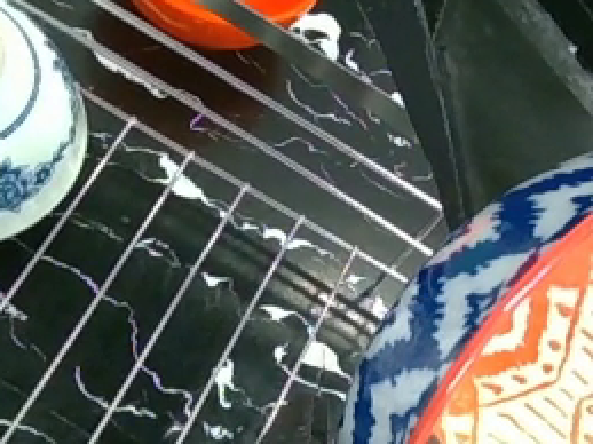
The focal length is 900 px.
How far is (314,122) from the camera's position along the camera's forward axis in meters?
0.482

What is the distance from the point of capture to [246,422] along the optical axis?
0.406 m

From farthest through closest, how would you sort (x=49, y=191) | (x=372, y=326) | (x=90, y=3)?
1. (x=90, y=3)
2. (x=372, y=326)
3. (x=49, y=191)

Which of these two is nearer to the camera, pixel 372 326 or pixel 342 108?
pixel 372 326

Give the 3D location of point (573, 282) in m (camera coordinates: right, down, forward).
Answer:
(0.047, 0.010, 0.148)

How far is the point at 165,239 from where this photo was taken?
1.417ft

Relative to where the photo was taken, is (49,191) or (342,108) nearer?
(49,191)

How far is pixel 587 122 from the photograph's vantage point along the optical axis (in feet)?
0.584

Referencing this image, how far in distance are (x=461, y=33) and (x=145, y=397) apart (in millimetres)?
278

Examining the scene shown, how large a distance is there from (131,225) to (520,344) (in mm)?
305

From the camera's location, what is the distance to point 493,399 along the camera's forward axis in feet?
0.485

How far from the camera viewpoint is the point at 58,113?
14.75 inches

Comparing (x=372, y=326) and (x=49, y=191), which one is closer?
(x=49, y=191)

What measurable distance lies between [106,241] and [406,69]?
279mm

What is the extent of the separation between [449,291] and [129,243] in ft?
1.080

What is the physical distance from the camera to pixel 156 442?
1.283 feet

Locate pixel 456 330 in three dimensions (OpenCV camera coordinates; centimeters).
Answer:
(1.9, 1.3, 10.2)

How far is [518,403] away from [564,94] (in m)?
0.063

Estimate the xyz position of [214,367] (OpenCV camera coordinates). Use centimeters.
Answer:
(-3.8, 6.7, 41.2)

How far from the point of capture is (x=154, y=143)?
0.451 metres

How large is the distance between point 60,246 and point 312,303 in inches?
4.73

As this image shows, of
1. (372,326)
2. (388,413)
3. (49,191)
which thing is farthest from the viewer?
(372,326)

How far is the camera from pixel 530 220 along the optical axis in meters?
0.112
